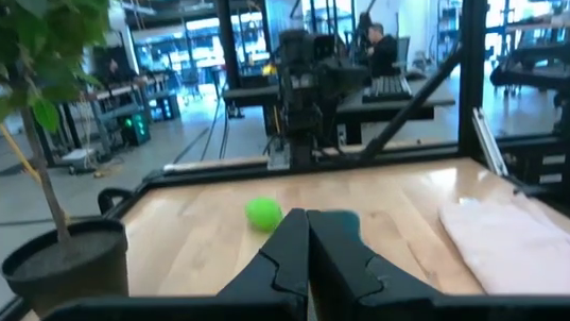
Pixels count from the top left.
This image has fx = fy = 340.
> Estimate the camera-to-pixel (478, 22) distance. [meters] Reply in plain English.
Seen from the camera, pixel (478, 22) lies at a depth of 0.67 m.
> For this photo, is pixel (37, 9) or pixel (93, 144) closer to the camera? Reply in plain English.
Out of pixel (37, 9) and pixel (93, 144), closest to the camera is pixel (37, 9).
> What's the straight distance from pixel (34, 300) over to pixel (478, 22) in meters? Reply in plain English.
The distance of pixel (34, 300) from pixel (478, 22) is about 0.81 m.
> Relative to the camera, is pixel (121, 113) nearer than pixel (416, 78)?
nope
